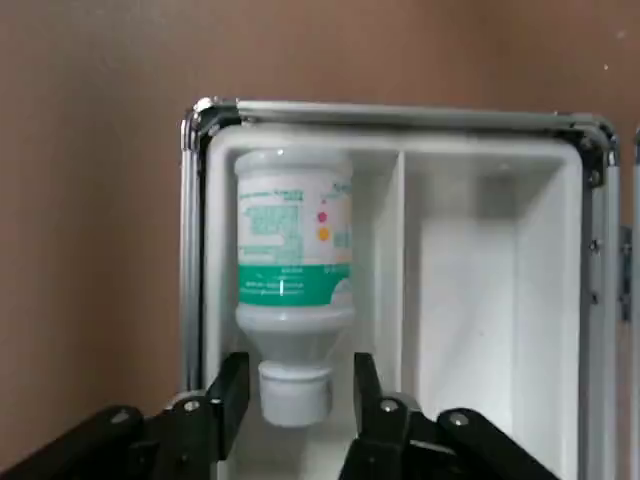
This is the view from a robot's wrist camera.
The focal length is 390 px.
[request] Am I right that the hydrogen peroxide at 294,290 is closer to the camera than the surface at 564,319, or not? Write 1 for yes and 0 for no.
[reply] 1
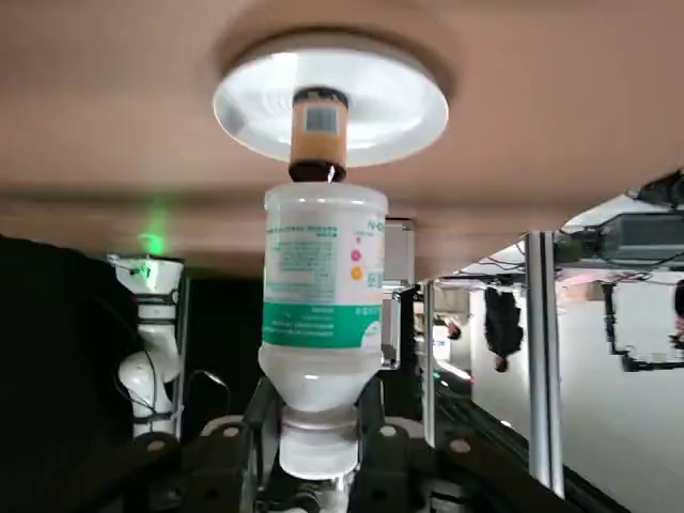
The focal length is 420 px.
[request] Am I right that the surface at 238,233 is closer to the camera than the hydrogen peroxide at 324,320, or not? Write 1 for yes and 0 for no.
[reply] 0
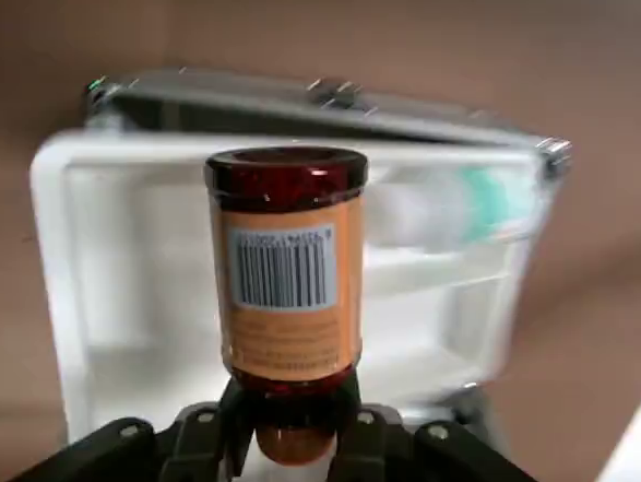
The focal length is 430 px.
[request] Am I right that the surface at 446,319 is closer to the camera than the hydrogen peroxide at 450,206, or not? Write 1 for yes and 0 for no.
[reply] 0
